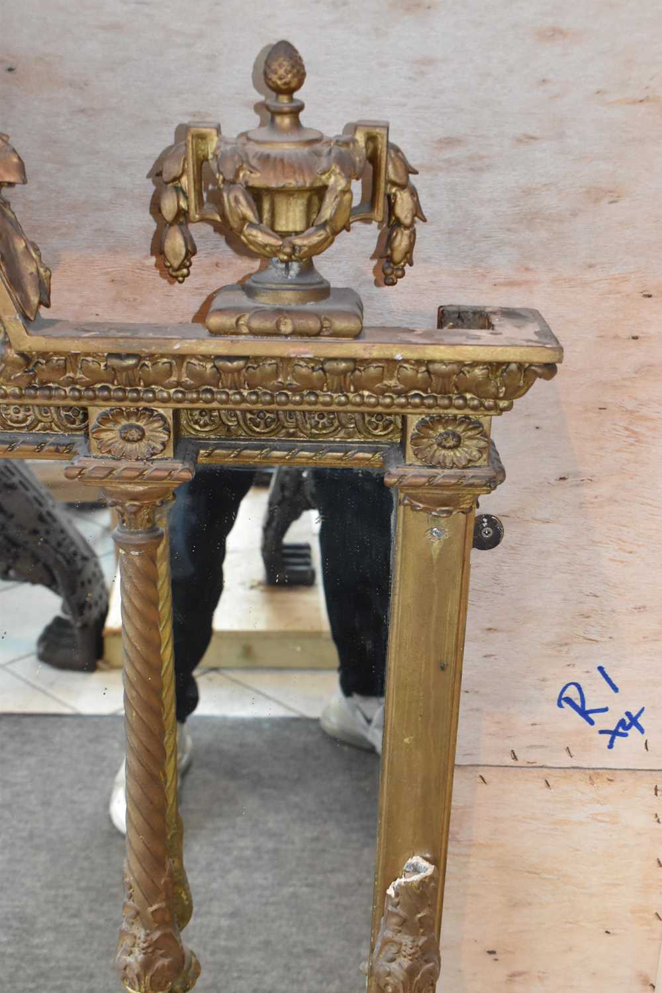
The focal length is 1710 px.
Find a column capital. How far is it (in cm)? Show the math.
Position in the image: (445, 484)
Endpoints: (387, 486), (504, 478)
Size in pixels = √((504 - 387)² + (486 - 478)²) = 117 px
Real size ≈ 9.1 cm
Distance from the camera = focal length · real size / size in pixels = 1710 · 9.1 / 117 = 133.0 cm
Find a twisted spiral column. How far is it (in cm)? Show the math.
Position in the image: (172, 727)
Endpoints: (163, 506), (181, 929)
Size in pixels = √((181 - 163)² + (929 - 506)²) = 423 px
Real size ≈ 35.5 cm
Distance from the camera = focal length · real size / size in pixels = 1710 · 35.5 / 423 = 143.5 cm
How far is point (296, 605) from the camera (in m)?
1.46
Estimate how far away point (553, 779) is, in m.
1.60
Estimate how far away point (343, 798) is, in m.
1.52
